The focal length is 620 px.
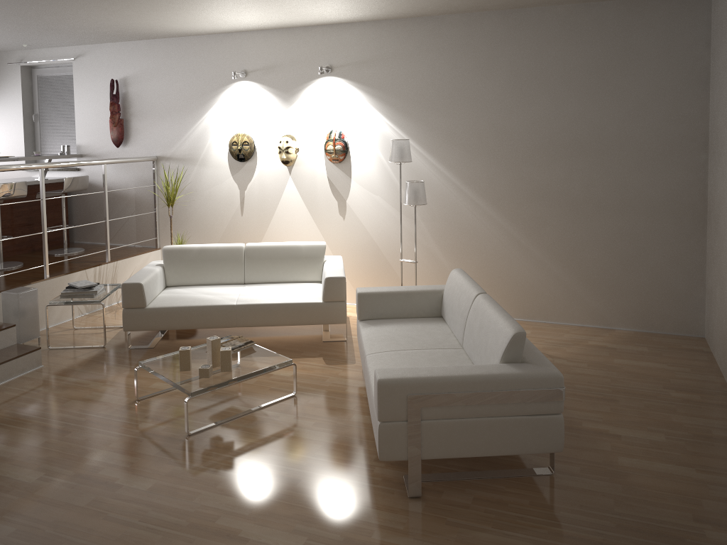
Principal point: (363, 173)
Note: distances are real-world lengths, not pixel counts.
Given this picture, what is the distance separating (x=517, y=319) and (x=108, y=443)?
140 inches

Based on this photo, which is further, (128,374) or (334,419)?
(128,374)

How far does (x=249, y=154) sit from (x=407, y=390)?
13.4 feet

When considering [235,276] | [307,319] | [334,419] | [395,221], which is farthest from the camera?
[395,221]

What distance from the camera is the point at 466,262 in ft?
19.1

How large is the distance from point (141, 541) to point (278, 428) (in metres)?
1.09

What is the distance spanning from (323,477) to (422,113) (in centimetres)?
353

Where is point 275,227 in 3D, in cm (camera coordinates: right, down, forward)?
(-93, 57, 652)

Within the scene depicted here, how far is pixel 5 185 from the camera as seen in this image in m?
5.97

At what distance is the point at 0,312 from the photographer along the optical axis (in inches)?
205

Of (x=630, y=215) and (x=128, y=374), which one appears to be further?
(x=630, y=215)

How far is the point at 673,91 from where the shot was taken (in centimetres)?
509

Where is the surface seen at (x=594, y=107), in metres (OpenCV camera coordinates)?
(1.98, -0.56, 5.32)

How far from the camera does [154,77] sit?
22.8 ft

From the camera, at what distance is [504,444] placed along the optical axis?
2947 millimetres

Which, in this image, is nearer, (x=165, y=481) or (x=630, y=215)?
(x=165, y=481)

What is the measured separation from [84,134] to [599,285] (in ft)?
19.3

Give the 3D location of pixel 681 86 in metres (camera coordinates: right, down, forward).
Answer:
(2.59, -0.70, 5.07)

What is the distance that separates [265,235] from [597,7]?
3.88 meters

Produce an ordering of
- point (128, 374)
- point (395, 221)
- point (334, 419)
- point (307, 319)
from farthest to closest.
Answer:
point (395, 221), point (307, 319), point (128, 374), point (334, 419)

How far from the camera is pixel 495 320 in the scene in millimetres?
3345

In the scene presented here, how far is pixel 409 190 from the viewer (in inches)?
208

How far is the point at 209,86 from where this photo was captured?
6698 millimetres
